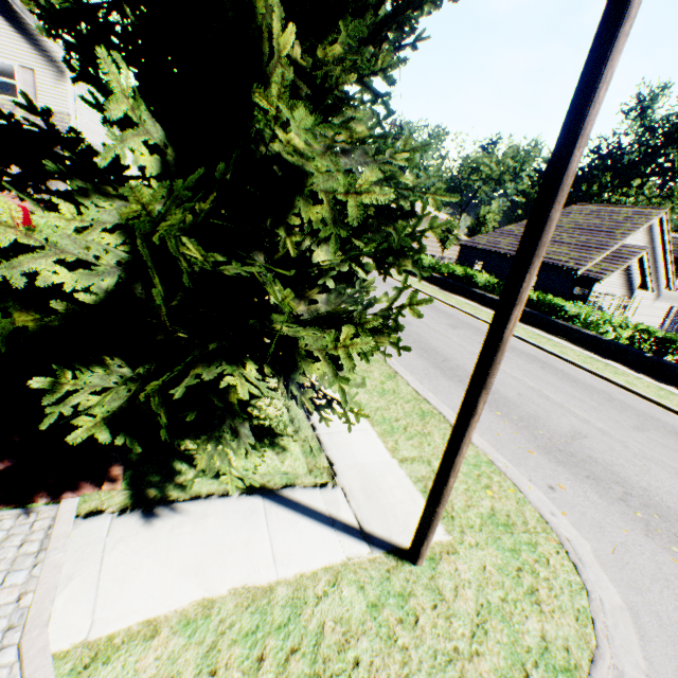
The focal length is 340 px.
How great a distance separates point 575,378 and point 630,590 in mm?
9193

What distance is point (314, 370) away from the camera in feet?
11.2

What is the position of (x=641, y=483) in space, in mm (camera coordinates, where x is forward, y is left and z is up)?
(6734, -6008, -2873)

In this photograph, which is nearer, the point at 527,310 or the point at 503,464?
the point at 503,464

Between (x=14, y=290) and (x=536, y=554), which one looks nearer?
(x=14, y=290)

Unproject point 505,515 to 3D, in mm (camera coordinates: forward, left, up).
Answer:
(5098, -2509, -2652)

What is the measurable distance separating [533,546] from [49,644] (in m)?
5.40

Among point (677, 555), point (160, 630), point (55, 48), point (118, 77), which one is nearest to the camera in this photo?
point (118, 77)

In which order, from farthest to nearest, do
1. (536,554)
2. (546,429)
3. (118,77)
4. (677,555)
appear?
(546,429), (677,555), (536,554), (118,77)

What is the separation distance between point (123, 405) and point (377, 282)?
832 inches

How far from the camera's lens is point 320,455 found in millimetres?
5562

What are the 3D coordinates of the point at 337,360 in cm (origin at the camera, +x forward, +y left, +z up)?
(374, 2, -24)

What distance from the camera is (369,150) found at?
3.66m

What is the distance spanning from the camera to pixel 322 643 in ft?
10.3

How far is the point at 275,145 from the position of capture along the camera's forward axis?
121 inches

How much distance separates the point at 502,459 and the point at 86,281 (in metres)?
7.13

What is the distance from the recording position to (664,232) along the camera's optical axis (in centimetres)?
2120

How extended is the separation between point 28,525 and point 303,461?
3348mm

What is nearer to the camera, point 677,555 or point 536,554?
point 536,554

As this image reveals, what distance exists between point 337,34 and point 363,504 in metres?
5.46

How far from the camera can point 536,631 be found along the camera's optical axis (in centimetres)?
361

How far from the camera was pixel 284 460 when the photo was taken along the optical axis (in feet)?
17.8

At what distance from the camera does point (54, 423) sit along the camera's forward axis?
495 centimetres
